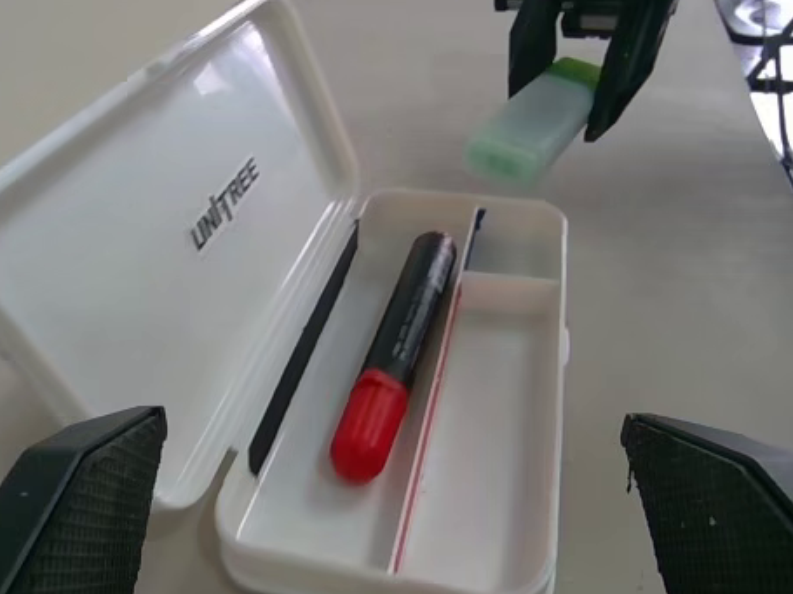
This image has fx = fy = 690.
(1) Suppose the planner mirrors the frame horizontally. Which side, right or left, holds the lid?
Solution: right
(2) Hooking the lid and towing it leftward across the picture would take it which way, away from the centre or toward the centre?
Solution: away from the centre
